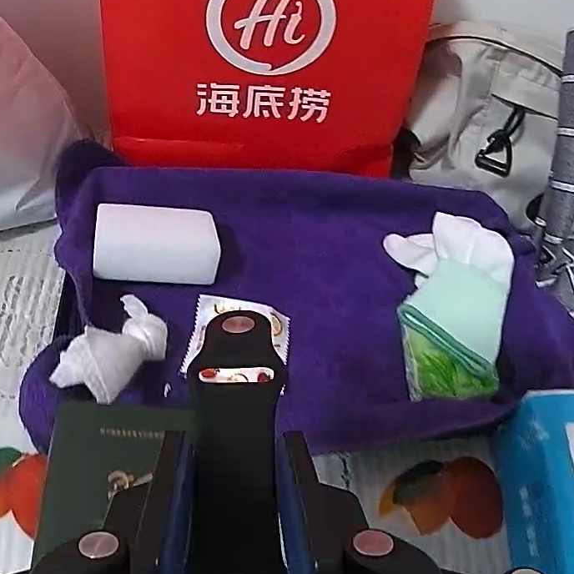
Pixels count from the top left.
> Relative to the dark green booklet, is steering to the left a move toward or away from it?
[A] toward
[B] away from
[A] toward
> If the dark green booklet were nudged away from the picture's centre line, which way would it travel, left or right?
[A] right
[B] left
[B] left
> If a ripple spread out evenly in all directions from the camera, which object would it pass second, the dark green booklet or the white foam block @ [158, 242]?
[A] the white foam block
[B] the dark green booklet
[A] the white foam block
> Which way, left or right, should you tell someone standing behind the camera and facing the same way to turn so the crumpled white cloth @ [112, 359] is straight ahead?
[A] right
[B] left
[B] left
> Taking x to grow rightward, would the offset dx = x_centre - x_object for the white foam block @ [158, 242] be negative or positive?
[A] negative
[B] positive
[B] positive
